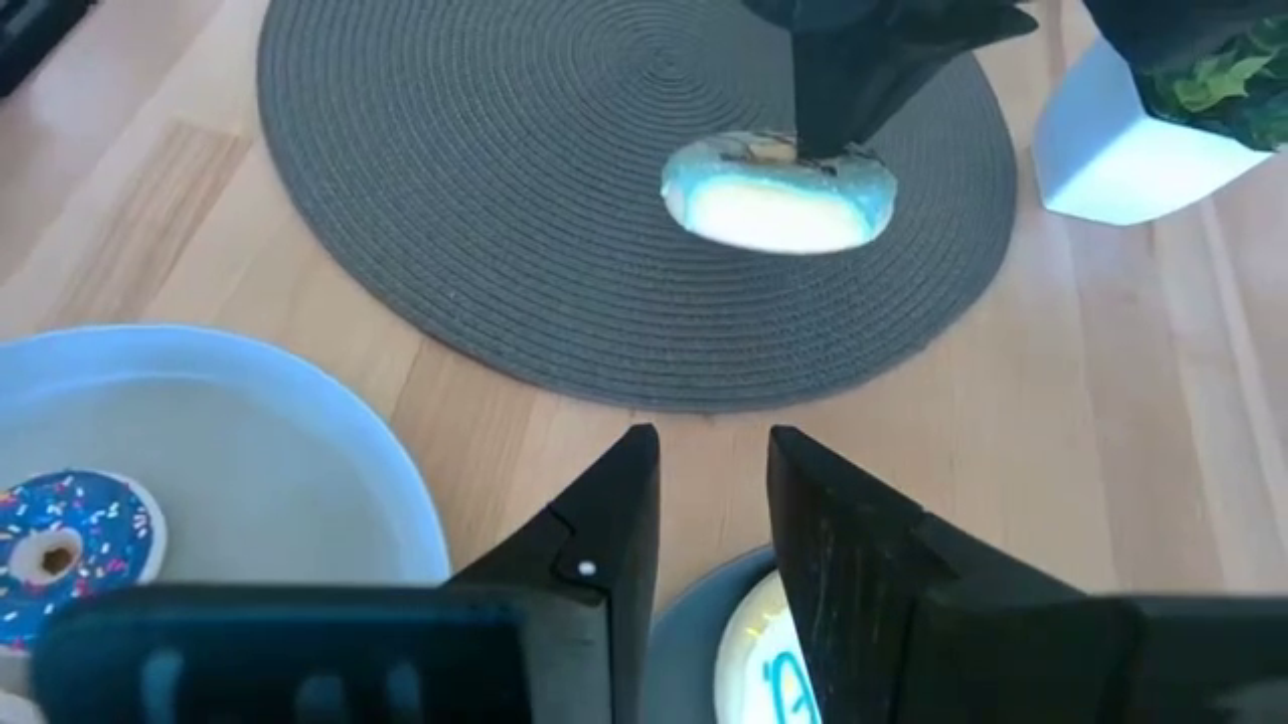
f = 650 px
Measured along its longest side, the small donut near <767, 202> is about 3.0 inches.
